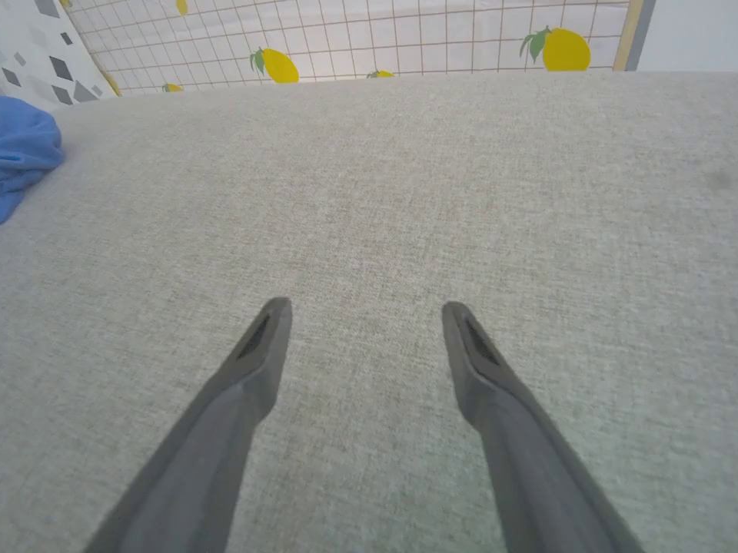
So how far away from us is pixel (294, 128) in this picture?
9.8 in

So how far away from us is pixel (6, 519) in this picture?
4.3 in

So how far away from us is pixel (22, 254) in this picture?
7.7 in

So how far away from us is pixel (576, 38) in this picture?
25.2 in

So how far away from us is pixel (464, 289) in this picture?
5.3 in

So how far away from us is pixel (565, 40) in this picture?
25.5 in

